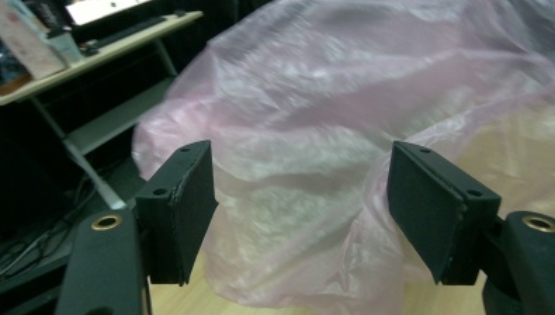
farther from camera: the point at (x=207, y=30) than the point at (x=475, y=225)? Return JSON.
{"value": true}
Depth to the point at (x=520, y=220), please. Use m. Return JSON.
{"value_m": 0.07}
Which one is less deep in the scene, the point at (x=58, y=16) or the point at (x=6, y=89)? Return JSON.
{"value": "point at (x=6, y=89)"}
